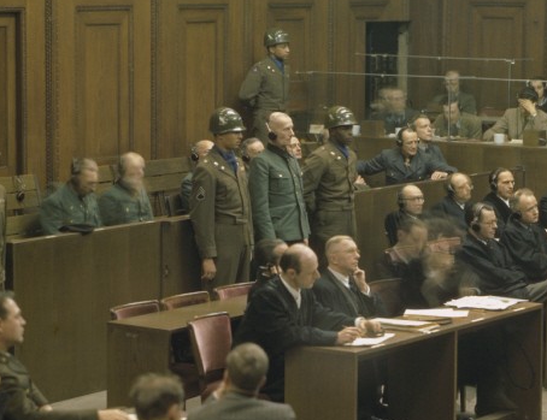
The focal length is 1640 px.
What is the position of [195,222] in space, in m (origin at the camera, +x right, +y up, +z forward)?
(-0.49, -0.08, 10.36)

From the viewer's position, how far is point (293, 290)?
790 cm

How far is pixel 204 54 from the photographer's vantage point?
47.1 feet

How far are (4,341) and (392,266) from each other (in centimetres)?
365

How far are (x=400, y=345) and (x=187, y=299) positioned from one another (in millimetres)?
1511

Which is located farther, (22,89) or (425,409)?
(22,89)

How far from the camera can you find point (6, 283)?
30.6ft

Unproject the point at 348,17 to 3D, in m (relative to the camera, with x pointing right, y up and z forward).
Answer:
(0.73, 1.87, 16.00)

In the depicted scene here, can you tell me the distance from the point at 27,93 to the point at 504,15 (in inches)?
237

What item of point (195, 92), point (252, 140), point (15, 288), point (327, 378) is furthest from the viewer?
point (195, 92)

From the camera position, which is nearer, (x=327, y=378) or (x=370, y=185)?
(x=327, y=378)

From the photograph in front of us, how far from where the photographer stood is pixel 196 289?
34.8 feet

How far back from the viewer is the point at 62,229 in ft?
32.3

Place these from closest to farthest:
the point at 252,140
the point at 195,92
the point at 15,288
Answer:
the point at 15,288 < the point at 252,140 < the point at 195,92

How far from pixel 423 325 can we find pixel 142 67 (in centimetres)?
603

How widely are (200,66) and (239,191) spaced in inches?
157

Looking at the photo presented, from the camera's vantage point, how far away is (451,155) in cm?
1381

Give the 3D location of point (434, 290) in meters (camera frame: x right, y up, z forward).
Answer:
(0.92, -0.46, 9.39)

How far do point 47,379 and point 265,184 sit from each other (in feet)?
6.80

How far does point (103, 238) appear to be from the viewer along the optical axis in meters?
9.87

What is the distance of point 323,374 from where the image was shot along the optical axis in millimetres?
7861

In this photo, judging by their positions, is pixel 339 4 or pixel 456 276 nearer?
pixel 456 276

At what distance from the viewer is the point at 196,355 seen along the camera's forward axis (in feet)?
26.4
